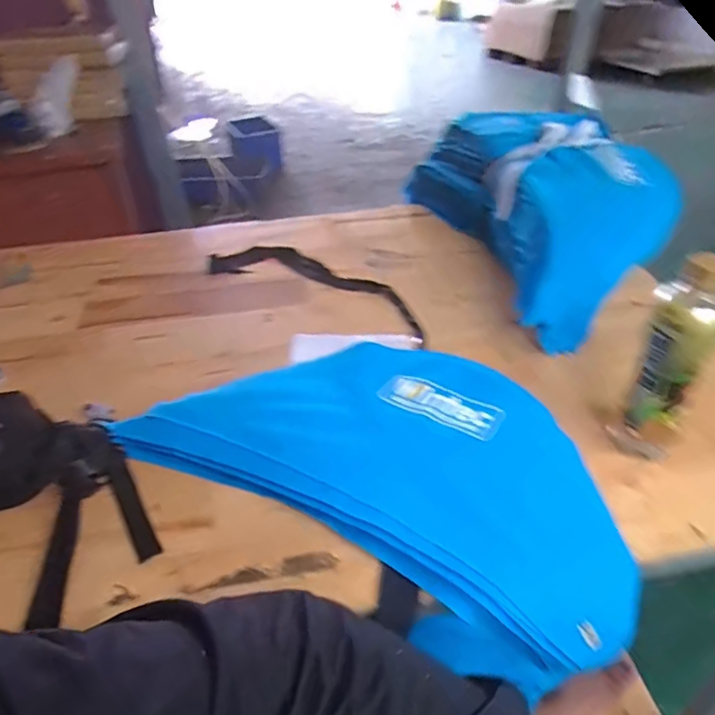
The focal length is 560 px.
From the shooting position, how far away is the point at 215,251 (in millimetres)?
968

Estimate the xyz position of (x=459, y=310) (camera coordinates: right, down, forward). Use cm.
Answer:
(15.0, -6.9, 82.2)

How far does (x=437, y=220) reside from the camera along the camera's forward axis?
105.9cm

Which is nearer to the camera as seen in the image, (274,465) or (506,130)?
(274,465)

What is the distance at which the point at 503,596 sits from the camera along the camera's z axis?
505 millimetres

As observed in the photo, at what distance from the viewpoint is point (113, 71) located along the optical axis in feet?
5.909

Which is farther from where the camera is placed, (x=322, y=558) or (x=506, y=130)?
(x=506, y=130)

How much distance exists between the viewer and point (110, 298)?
919 millimetres

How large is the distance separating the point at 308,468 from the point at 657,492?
0.350 m

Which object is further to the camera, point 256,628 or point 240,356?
point 240,356

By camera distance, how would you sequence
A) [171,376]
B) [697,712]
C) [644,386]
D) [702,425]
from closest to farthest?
1. [644,386]
2. [702,425]
3. [171,376]
4. [697,712]

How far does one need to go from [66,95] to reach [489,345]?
161.3 centimetres

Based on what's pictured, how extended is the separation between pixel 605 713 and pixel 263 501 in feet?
2.789

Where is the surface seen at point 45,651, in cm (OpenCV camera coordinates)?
(-12.4, 11.7, 22.3)

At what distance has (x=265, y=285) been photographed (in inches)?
35.37

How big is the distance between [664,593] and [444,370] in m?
0.955

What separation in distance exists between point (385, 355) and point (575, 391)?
0.233 m

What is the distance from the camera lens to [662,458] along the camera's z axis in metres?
0.579

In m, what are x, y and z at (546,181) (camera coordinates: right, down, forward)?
(0.264, -0.246, 0.781)

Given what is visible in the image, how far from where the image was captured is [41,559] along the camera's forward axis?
1.762ft

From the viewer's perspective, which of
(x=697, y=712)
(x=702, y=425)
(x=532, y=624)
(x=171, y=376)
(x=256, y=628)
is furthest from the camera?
(x=697, y=712)

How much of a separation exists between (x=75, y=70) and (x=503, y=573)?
179.2 centimetres

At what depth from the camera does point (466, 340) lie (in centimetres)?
74.9
